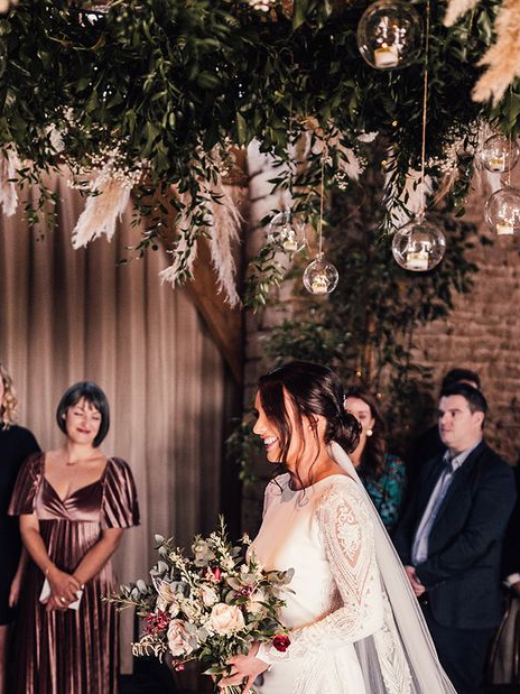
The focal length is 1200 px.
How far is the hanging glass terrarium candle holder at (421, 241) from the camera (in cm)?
292.0
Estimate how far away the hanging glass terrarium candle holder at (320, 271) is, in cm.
368.9
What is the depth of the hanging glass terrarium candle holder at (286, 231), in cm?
381.6
